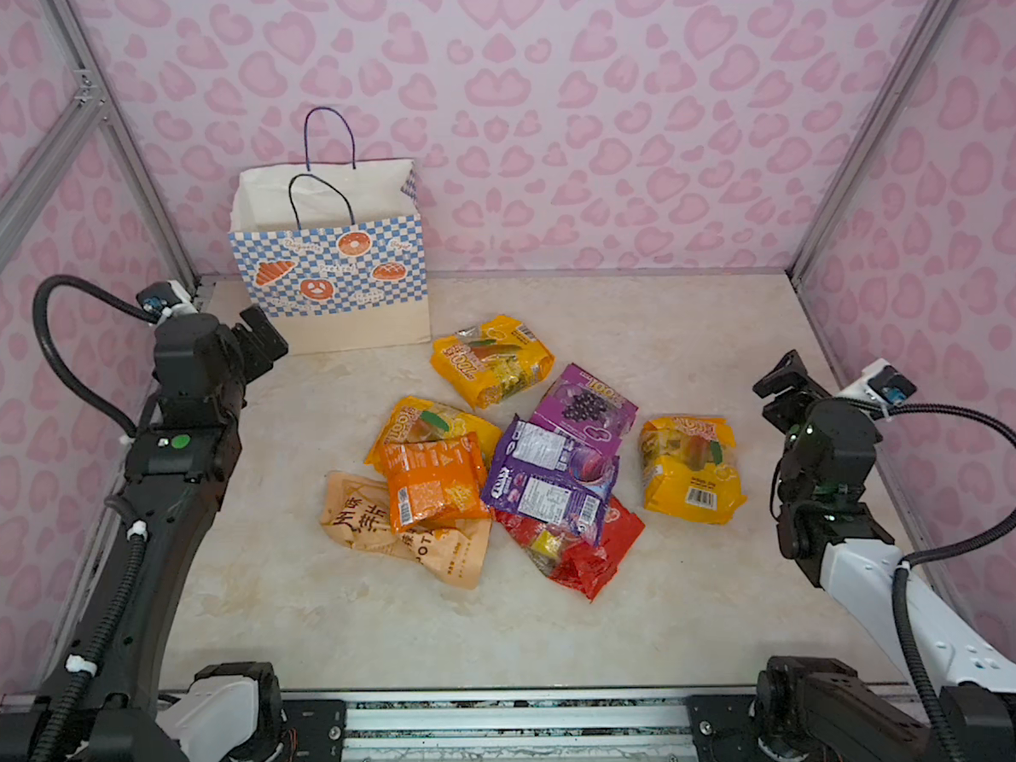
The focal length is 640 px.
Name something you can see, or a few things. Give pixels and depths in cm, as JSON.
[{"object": "purple white snack bag", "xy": [538, 475], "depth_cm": 87.9}, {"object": "tan paper snack bag", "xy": [355, 511], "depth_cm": 86.5}, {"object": "yellow fruit candy bag", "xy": [411, 420], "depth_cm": 95.9}, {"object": "orange corn snack bag", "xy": [431, 483], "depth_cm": 85.3}, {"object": "red fruit candy bag", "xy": [583, 564], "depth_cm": 84.0}, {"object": "yellow candy bag", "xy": [492, 360], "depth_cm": 103.0}]
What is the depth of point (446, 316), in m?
1.177
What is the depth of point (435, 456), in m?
0.881
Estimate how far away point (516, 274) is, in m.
1.247
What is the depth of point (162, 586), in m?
0.465
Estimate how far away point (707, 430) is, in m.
0.961
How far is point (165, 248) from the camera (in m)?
1.168
